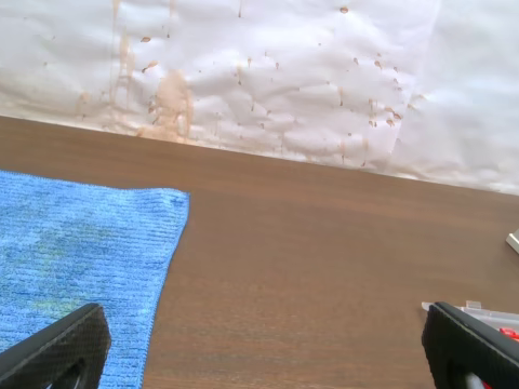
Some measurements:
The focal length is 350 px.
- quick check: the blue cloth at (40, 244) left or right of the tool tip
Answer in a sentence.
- Relative to my fingers, the blue cloth is on my left.
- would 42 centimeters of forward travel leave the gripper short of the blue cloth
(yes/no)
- No.
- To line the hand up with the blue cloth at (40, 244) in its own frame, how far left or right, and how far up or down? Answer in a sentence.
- The in-plane displacement from the gripper axis to the blue cloth at (40, 244) amounts to 22.8 centimeters left and 12.3 centimeters down.
